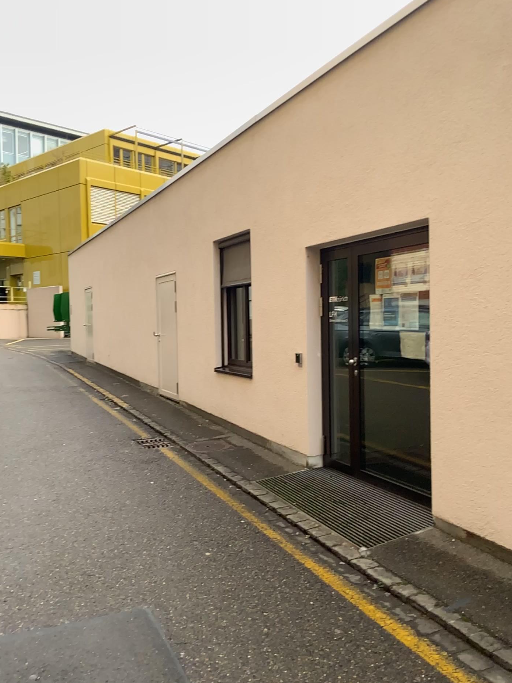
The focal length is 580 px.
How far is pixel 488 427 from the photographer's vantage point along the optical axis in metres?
3.71

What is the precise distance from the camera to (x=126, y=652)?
270 centimetres

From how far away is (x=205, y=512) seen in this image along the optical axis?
15.1 feet

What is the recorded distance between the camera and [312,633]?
2937 millimetres

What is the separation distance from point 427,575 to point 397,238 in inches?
101

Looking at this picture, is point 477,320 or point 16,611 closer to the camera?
point 16,611

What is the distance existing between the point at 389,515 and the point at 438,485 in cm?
50

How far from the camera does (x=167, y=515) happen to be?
14.9 feet

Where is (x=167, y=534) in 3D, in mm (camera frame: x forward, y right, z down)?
(4142, -629, 1370)

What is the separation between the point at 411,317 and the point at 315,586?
87.4 inches

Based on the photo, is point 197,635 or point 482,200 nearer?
point 197,635

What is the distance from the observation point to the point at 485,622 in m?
2.99

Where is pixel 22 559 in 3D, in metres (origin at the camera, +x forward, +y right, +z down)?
(3.61, -1.45, 1.35)

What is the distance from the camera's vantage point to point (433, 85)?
159 inches

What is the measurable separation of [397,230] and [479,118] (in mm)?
1108

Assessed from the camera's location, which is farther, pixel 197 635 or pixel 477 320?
pixel 477 320

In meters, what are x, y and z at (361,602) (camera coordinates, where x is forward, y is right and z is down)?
(3.20, 0.58, 1.43)

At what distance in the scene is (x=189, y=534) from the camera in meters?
4.15

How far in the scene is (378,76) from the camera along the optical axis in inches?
181

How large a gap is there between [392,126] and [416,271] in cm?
113

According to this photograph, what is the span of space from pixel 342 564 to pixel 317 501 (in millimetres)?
1103
